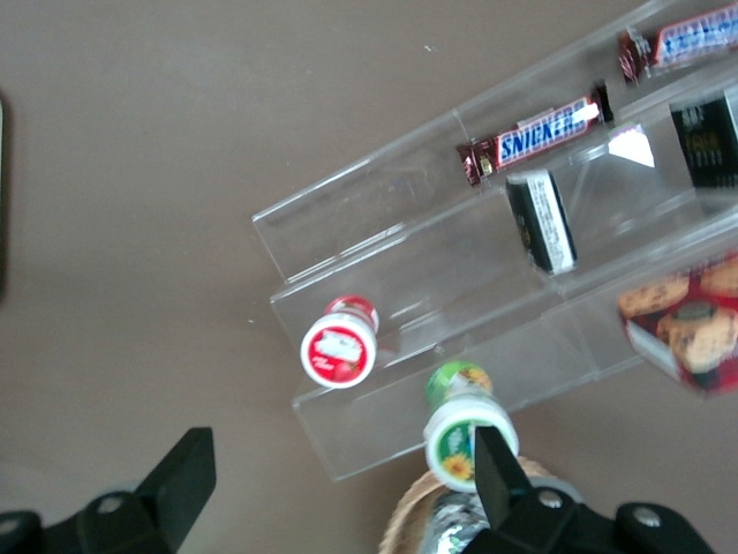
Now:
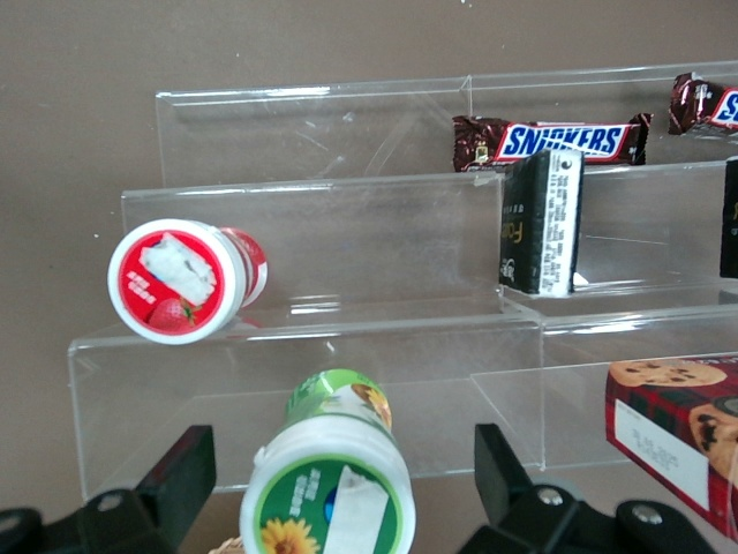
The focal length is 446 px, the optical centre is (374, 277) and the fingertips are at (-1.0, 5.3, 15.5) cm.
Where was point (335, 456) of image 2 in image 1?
[464, 419]
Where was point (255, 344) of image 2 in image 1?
[392, 366]
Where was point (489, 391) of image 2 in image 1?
[544, 341]
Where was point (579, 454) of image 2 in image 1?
[619, 355]
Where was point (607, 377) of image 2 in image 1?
[617, 308]
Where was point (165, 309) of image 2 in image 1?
[340, 369]
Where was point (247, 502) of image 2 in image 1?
[429, 454]
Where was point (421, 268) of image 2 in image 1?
[474, 270]
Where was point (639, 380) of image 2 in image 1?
[632, 312]
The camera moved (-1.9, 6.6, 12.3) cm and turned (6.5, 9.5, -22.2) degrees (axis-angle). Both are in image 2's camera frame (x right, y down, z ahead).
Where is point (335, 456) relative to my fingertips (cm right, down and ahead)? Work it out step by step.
Same point in image 1: (464, 419)
Lens distortion: small
With the camera's turn undone = (464, 419) rotated by (-6.5, -9.5, 22.2) degrees = (321, 485)
Shift in y = 485 - 456 = 29 px
Pixels from centre = 485 - 277 = 208 px
Depth = (focal length * move down - pixels from centre * move ahead) / shift = (446 * 6.6 - 208 * 12.3) / 29 = (2943.6 - 2558.4) / 29 = 385.2 / 29 = 13.3 cm
Right of the camera = (x - centre x) * depth / focal length = (335 - 374) * 13.3 / 446 = -1.2 cm
Down from the camera = (y - centre y) * depth / focal length = (456 - 277) * 13.3 / 446 = 5.3 cm
Offset = (right, down, depth) - fingertips = (-1.2, 5.3, 13.3) - (-1.0, 5.3, 15.5) = (-0.2, 0.0, -2.2) cm
If I closed now, would that point be between the fingertips? yes
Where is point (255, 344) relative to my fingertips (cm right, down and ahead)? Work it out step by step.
Same point in image 1: (392, 366)
Lens distortion: small
With the camera's turn undone = (392, 366) rotated by (-6.5, -9.5, 22.2) degrees = (272, 406)
Shift in y = 406 - 344 = 62 px
Pixels from centre = 406 - 277 = 129 px
Depth = (focal length * move down - pixels from centre * move ahead) / shift = (446 * 6.6 - 129 * 12.3) / 62 = (2943.6 - 1586.7) / 62 = 1356.9 / 62 = 21.9 cm
Right of the camera = (x - centre x) * depth / focal length = (255 - 374) * 21.9 / 446 = -5.8 cm
Down from the camera = (y - centre y) * depth / focal length = (344 - 277) * 21.9 / 446 = 3.3 cm
Offset = (right, down, depth) - fingertips = (-5.8, 3.3, 21.9) - (-1.0, 5.3, 15.5) = (-4.8, -2.0, 6.4) cm
If I closed now, would that point be between the fingertips? no
